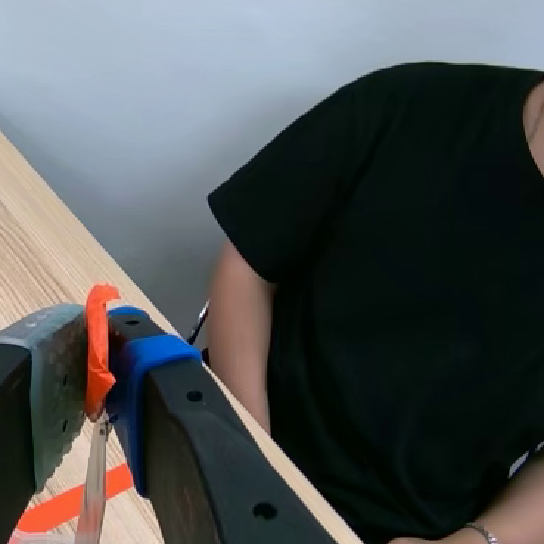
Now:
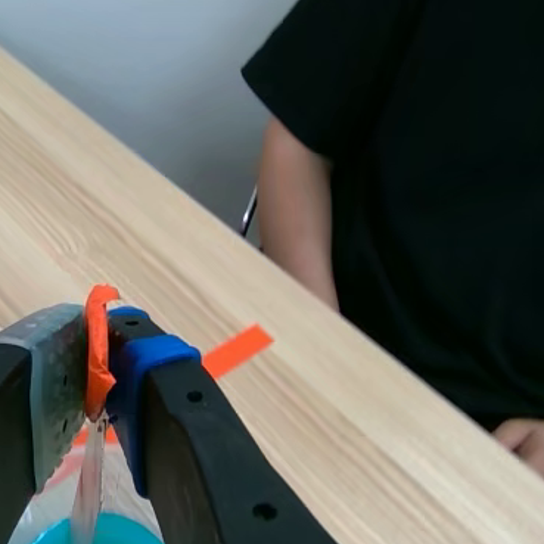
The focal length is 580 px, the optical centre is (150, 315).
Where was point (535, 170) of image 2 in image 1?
[439, 328]
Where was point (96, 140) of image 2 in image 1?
[77, 240]
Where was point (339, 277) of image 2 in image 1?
[272, 388]
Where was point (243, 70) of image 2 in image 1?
[209, 196]
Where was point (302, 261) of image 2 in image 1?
[241, 371]
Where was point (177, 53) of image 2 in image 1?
[160, 163]
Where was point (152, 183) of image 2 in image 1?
[120, 287]
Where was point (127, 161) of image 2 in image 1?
[102, 263]
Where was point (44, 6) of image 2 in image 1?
[49, 104]
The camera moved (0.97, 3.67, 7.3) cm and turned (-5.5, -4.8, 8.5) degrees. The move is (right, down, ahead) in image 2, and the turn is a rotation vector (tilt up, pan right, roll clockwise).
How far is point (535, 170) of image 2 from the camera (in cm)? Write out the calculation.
Same point in image 1: (439, 328)
Lens distortion: too large to triangulate
Depth by eye: about 50.0 cm
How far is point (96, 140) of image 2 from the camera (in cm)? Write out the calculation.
Same point in image 1: (77, 240)
Lens distortion: small
Corrected for the turn = (77, 240) rotated by (5.5, 4.8, -8.5) degrees = (111, 192)
Disparity in y = 192 - 140 = 52 px
Pixels from centre = 192 - 315 = -123 px
Depth = (focal length * move down - pixels from centre * move ahead) / disparity = (580 * 3.67 - (-123) * 7.3) / 52 = (2128.6 - (-897.9)) / 52 = 3026.5 / 52 = 58.2 cm
